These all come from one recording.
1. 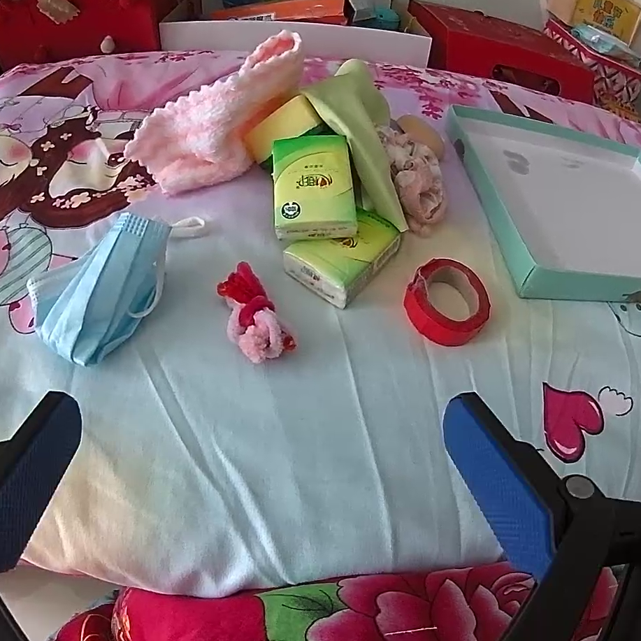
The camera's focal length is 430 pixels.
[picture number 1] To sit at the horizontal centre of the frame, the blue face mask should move right.
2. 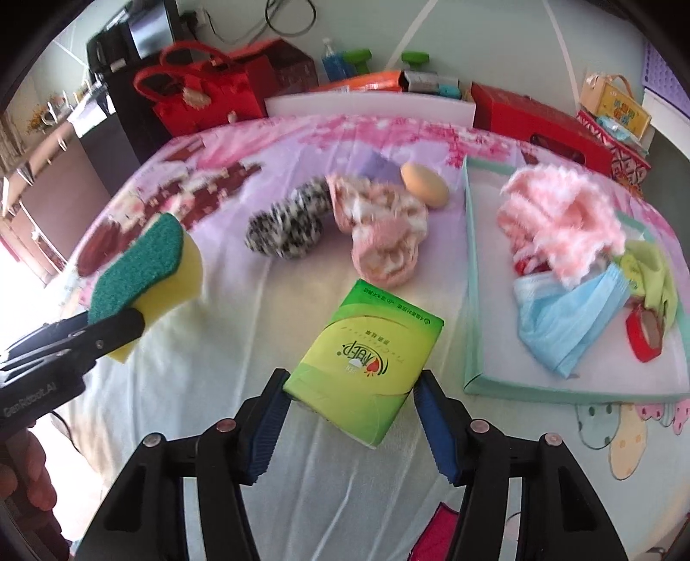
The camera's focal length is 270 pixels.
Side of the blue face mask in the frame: right.
